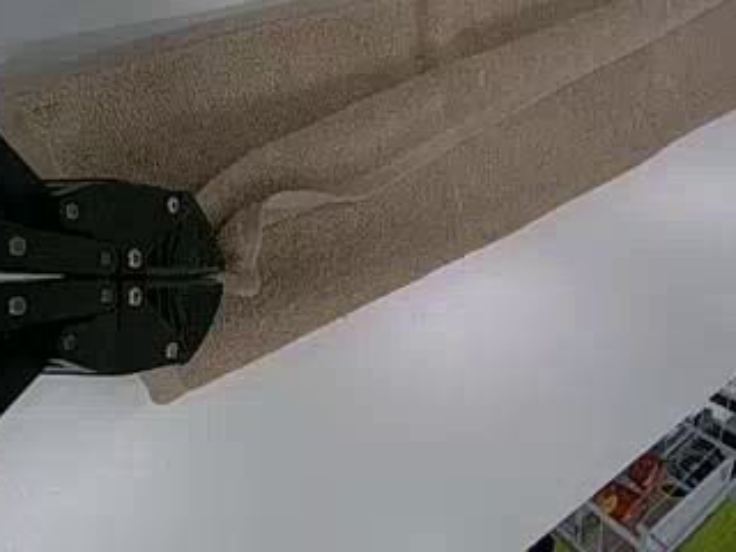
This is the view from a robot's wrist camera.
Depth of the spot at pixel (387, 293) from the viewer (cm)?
Approximately 30.9 centimetres
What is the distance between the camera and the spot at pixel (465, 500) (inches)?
Approximately 17.2 inches
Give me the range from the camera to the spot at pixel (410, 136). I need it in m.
Approximately 0.281 metres
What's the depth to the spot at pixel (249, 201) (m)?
Approximately 0.244 metres
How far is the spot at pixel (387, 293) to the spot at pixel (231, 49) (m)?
Approximately 0.158 metres
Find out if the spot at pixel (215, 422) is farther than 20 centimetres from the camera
Yep
